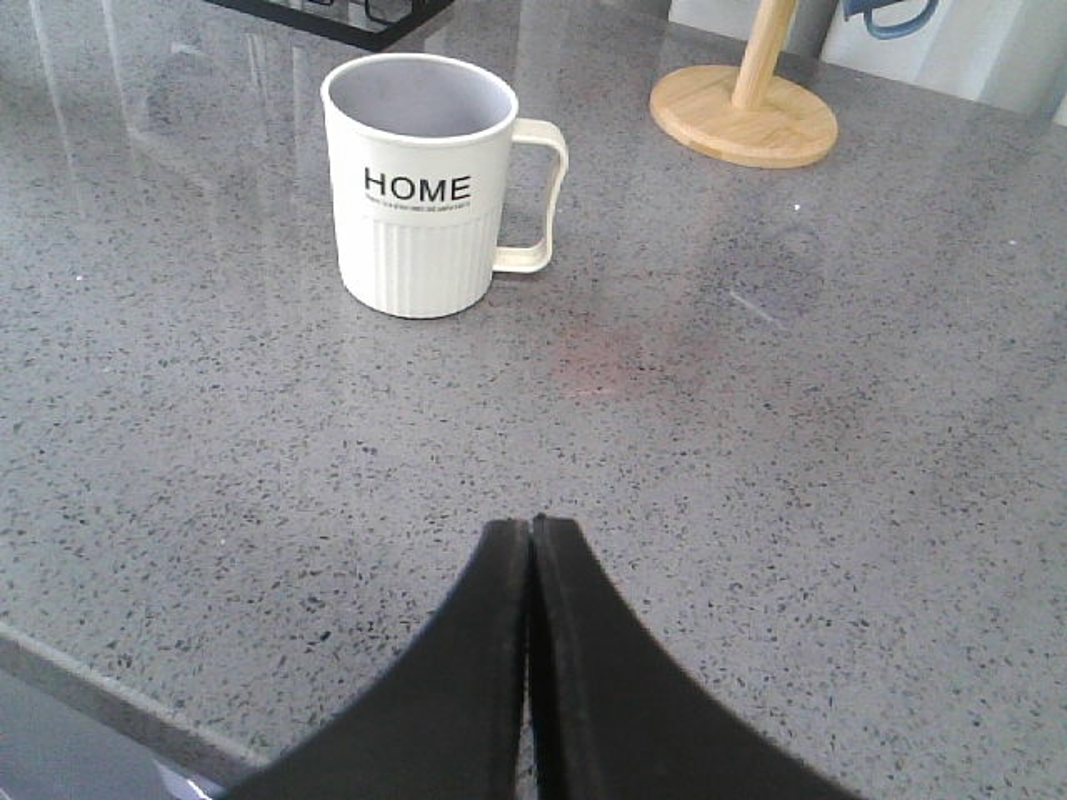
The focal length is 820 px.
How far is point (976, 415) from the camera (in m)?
0.395
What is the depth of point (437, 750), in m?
0.062
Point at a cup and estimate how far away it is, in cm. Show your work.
Position in the image: (424, 125)
Endpoints: (437, 55), (463, 309)
Apparent size = sqrt((463 - 437)^2 + (309 - 55)^2) = 255 px
Actual size ≈ 12.0 cm
Depth = focal length * actual size / apparent size = 820 * 12.0 / 255 = 38.6 cm
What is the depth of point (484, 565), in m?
0.097
